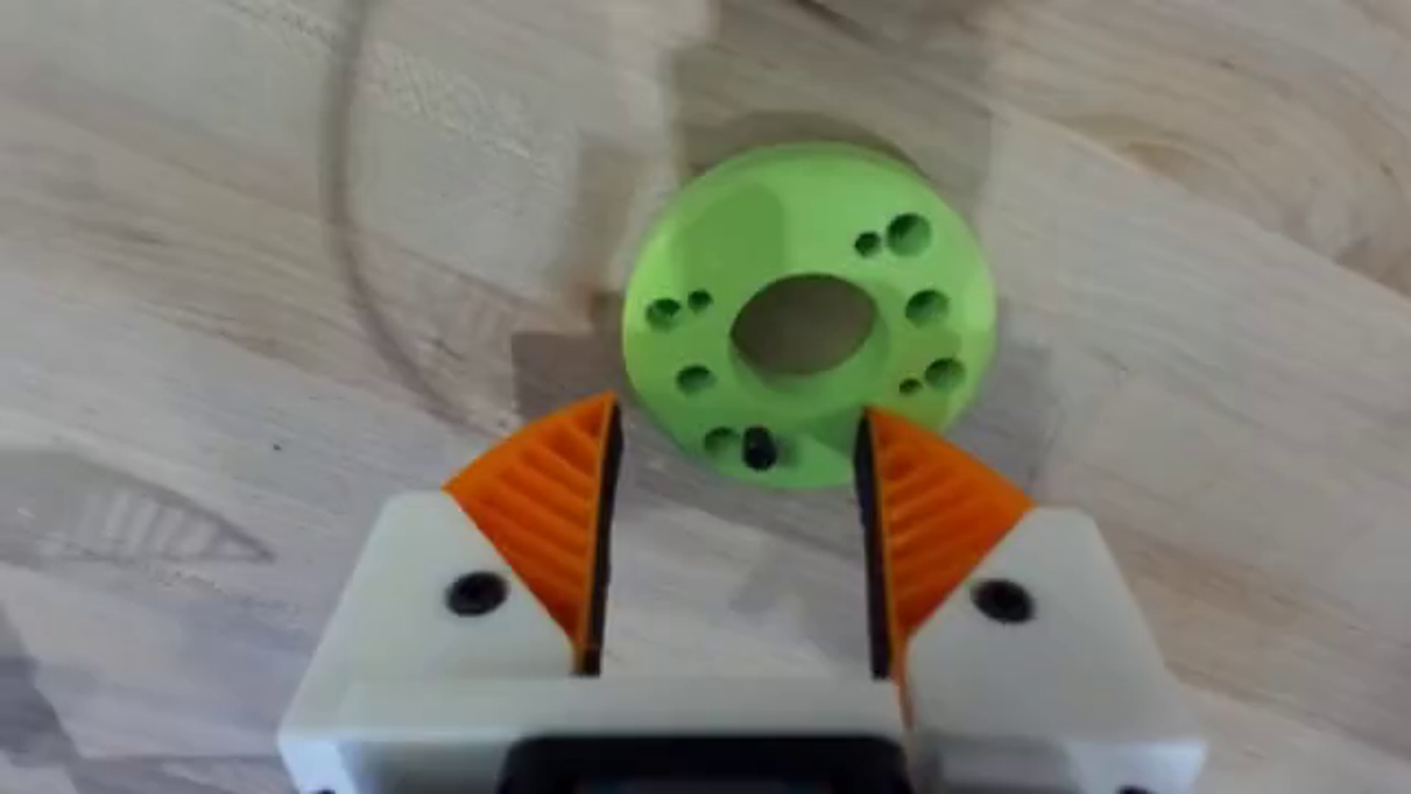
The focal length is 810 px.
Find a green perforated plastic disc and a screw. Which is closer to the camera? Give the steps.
Green perforated plastic disc: at (810, 210), depth ~ 17.6 cm
Screw: at (477, 592), depth ~ 15.3 cm
Compare the depths: 15.3 < 17.6
Closer to the camera: screw
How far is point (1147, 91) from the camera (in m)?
0.184
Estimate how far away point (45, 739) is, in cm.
29.8
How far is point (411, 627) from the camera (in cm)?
13.9
